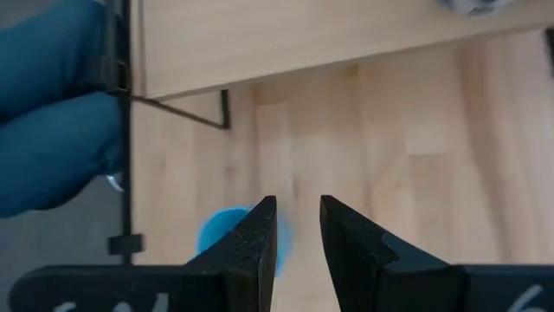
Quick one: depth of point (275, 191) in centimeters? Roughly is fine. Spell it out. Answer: Thirty-seven centimetres.
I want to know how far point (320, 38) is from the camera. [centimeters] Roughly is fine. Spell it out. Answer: Twenty-two centimetres.
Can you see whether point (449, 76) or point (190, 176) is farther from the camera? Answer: Point (190, 176).
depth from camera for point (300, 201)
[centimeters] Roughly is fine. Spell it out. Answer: Thirty-six centimetres.
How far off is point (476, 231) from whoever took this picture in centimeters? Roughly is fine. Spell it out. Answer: Thirty-one centimetres.
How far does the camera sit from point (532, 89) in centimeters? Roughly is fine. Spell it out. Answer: Thirty-one centimetres.
